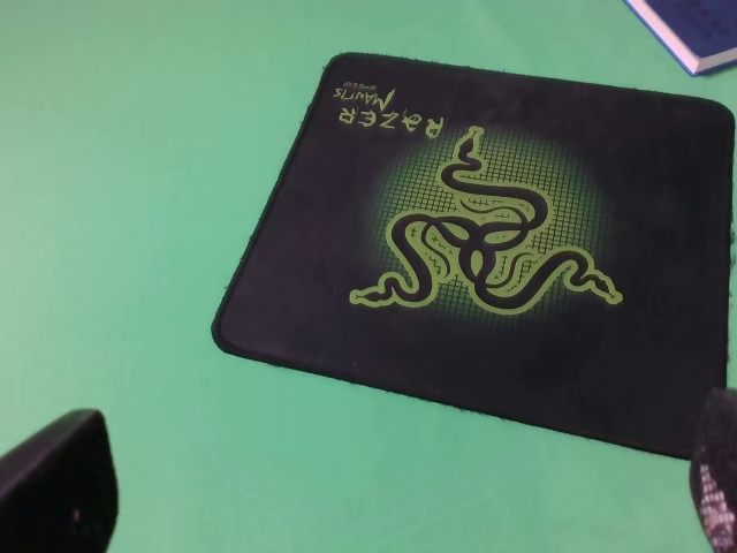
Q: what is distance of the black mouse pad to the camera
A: 41 cm
